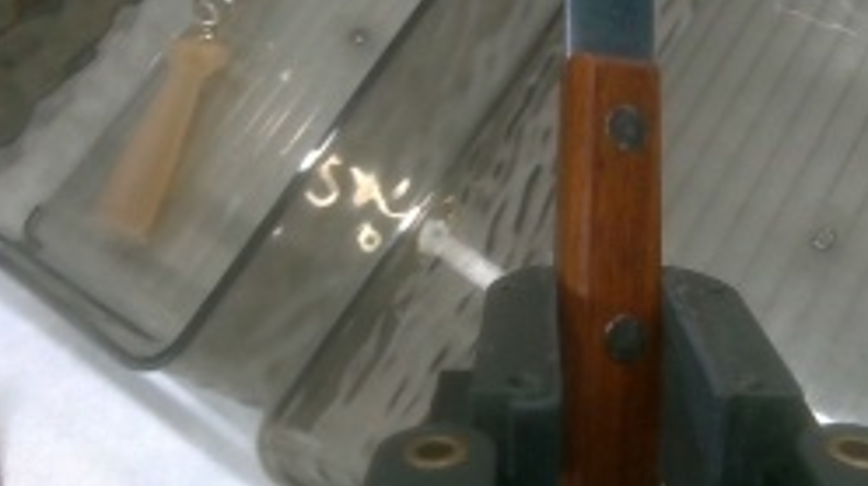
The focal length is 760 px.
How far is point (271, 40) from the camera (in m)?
0.295
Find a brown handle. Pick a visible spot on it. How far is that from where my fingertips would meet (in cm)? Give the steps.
Where the fingertips would meet: at (598, 320), depth ≈ 11.2 cm
Brown handle: at (134, 194), depth ≈ 26.2 cm
Forward = object depth - fingertip depth = 26.2 - 11.2 = 15.0 cm
Right of the fingertips ≈ -14.8 cm
Down from the fingertips ≈ -3.5 cm
Distance = sqrt(forward^2 + right^2 + down^2) = sqrt(15.0^2 + (-14.8)^2 + (-3.5)^2) = 21.4 cm
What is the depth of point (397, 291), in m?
0.242
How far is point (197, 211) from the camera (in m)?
0.272
